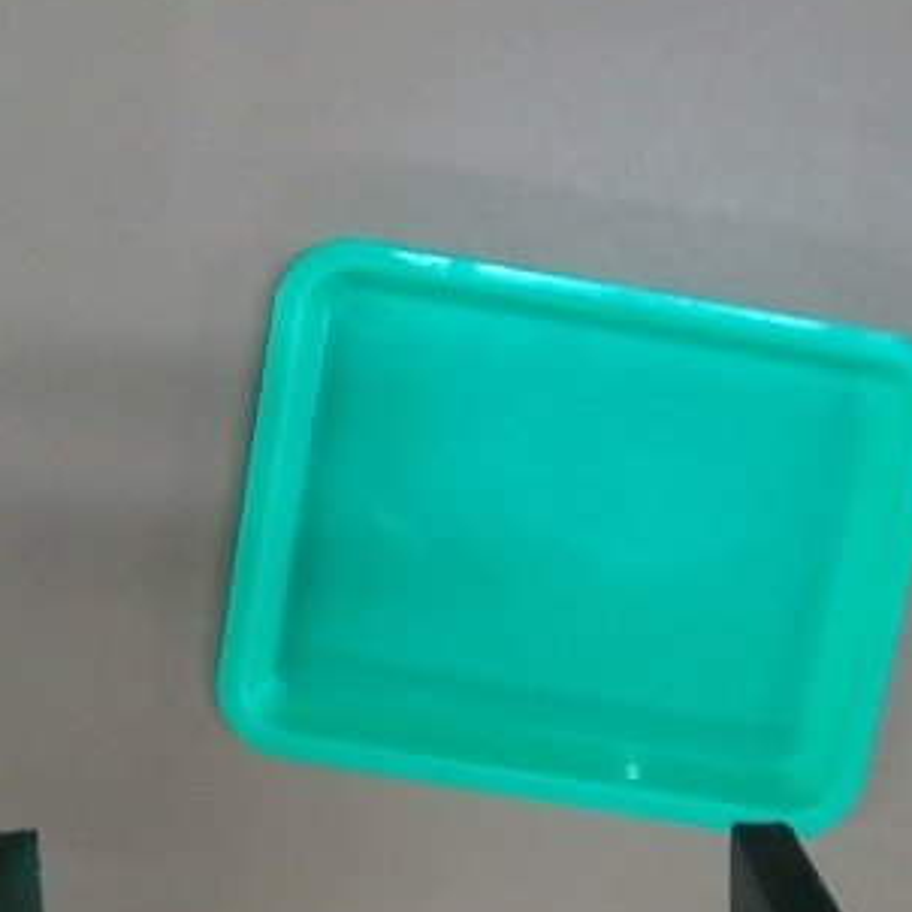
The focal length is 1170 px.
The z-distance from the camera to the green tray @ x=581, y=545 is 23.9 in.
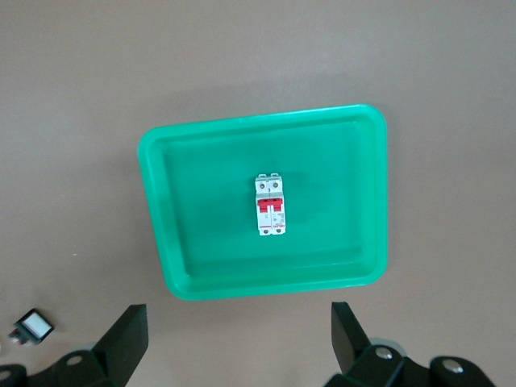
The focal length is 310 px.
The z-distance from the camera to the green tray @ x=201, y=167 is 17.8 in.
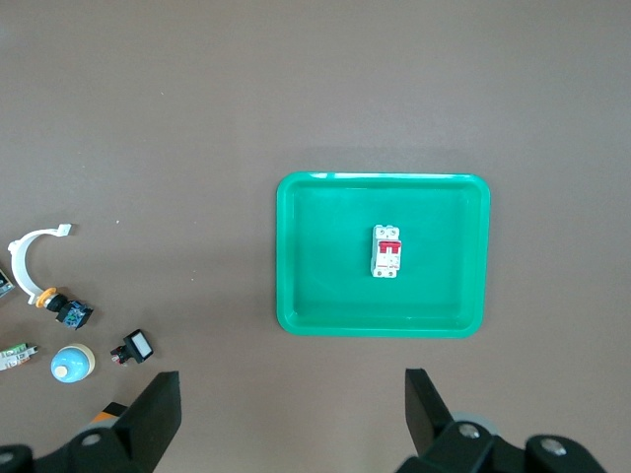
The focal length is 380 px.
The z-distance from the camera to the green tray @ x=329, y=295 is 25.4 in.
